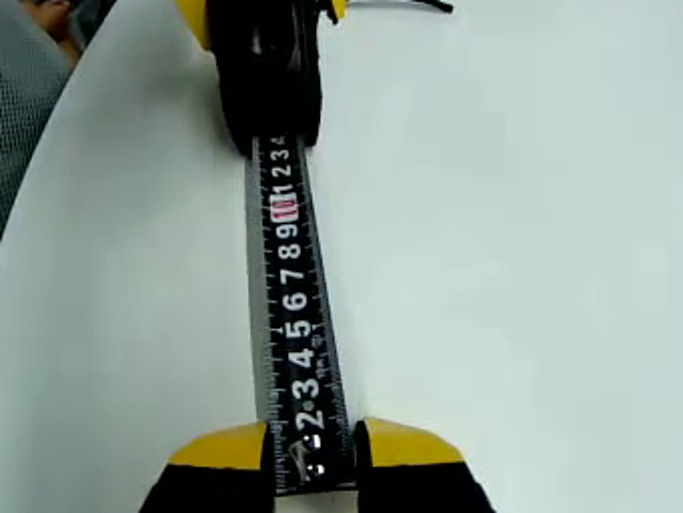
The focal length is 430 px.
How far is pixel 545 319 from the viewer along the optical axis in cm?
15.3

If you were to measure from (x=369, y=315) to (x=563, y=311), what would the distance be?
0.080 metres

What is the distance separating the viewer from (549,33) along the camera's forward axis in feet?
0.918

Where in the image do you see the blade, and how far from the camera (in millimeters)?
[291, 283], 145 millimeters

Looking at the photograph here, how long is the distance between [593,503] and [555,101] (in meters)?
0.222

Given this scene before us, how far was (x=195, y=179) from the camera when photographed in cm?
18.7

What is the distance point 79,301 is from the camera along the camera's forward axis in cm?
15.1

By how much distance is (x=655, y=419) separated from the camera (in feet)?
0.422

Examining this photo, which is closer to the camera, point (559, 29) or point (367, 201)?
point (367, 201)

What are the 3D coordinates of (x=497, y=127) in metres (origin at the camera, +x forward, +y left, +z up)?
(0.211, -0.085, 0.068)

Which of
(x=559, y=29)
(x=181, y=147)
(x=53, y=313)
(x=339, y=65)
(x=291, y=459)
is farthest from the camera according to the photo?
(x=559, y=29)

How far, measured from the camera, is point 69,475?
0.114 meters

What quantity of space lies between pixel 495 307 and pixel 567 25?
0.295 metres

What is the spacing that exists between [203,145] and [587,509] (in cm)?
23.3

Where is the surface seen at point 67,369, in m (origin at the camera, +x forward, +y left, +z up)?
(0.136, 0.105, -0.046)

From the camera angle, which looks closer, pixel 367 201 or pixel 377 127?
pixel 367 201

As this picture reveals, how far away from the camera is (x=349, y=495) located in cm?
11.5

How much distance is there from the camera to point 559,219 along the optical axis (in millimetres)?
179
